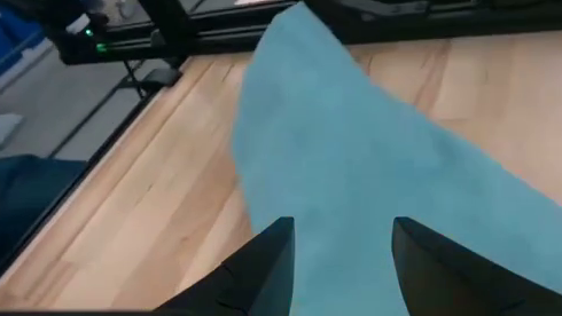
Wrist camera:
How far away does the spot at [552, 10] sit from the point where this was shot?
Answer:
Roughly 0.264 m.
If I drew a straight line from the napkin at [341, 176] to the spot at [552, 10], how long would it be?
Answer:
Roughly 0.204 m.
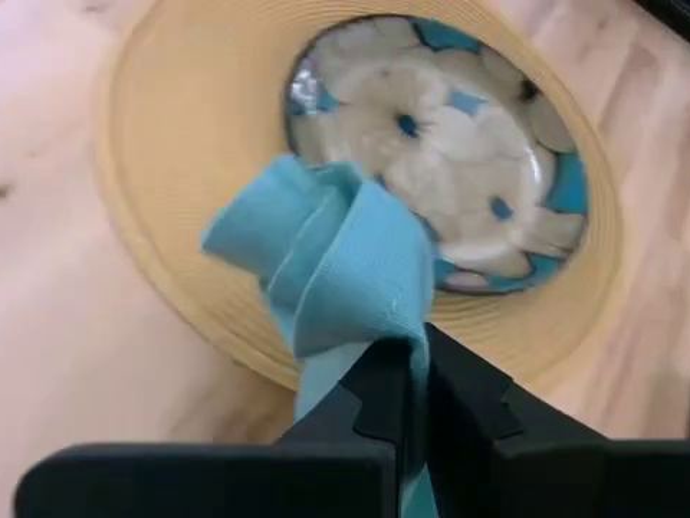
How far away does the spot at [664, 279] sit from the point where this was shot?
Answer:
Roughly 0.338 m.
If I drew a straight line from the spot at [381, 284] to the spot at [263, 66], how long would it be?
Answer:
Roughly 0.261 m.
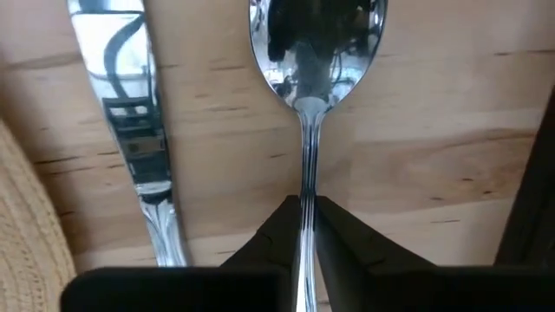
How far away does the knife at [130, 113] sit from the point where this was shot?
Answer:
Roughly 0.088 m.
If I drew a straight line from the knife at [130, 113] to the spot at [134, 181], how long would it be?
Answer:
Roughly 0.024 m.
